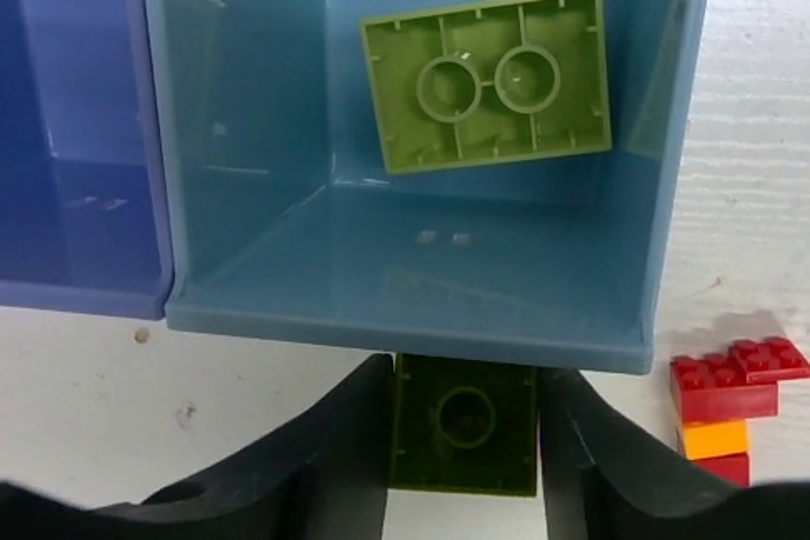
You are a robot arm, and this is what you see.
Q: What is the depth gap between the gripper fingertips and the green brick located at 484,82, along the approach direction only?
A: Approx. 1.3 in.
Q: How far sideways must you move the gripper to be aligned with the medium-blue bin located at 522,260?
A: 0.4 in right.
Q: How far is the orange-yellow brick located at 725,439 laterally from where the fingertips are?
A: 2.6 in right.
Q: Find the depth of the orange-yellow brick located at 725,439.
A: Approx. 6.7 in.
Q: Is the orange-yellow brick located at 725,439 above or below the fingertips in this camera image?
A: Below.
